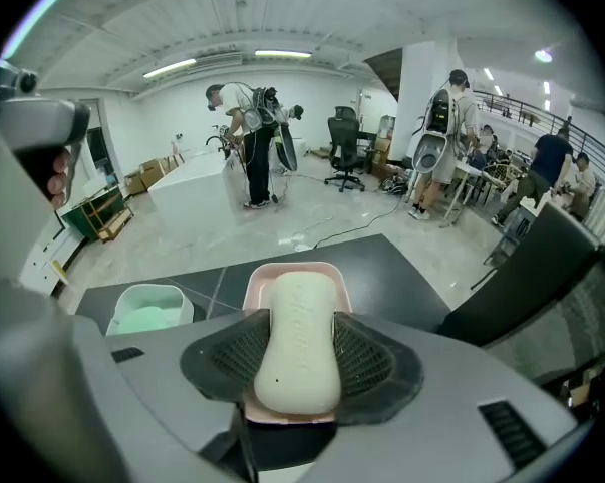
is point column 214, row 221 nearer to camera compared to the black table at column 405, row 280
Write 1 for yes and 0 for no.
0
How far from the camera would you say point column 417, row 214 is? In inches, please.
About 64.0 inches
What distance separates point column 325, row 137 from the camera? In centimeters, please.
About 440.8 centimeters
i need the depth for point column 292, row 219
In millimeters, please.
About 1575 millimeters
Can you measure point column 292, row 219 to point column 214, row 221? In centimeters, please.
About 78.8 centimeters
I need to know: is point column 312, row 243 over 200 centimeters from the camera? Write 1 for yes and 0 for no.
0
